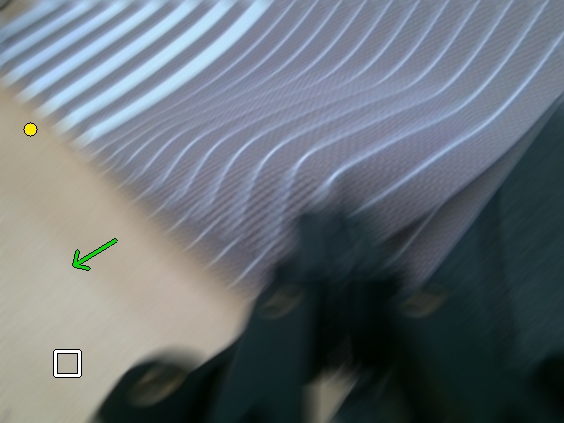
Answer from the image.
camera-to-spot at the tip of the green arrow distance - 15.8 centimeters
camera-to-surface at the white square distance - 13.8 centimeters
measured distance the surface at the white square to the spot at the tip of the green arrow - 3.9 centimeters
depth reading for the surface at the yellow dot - 20.4 centimeters
